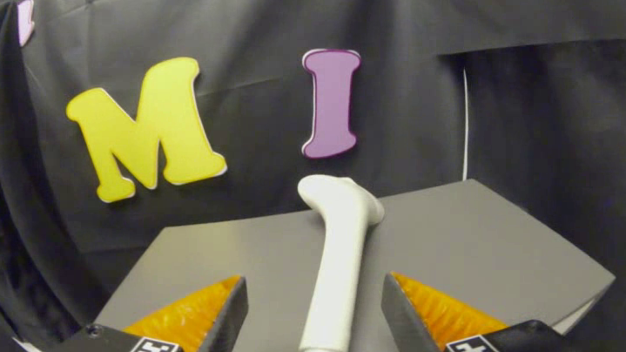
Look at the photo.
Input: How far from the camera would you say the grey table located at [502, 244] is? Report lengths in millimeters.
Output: The camera is 247 millimeters from the grey table located at [502, 244].
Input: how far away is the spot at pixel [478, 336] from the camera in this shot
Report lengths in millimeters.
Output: The depth is 70 millimeters.
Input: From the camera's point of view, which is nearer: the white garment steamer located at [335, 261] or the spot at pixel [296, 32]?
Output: It looks like the white garment steamer located at [335, 261] is nearer.
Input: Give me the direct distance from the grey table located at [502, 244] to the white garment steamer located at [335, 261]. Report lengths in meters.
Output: Best guess: 0.19 meters.
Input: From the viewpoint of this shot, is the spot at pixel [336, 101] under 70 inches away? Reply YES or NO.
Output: YES.
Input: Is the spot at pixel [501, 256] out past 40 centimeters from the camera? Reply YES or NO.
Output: NO.
